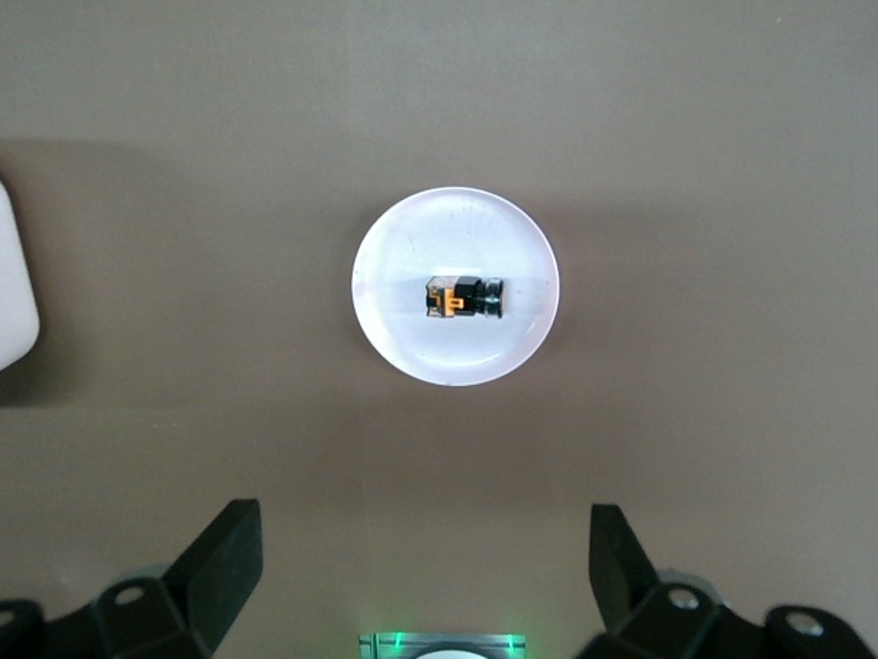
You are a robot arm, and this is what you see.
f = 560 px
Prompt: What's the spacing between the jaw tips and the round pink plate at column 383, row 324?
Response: 37.4 cm

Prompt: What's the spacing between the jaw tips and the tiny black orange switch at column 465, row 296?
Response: 32.6 cm

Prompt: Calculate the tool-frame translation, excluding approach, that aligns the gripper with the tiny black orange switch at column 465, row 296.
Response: 1.2 cm right; 3.6 cm up

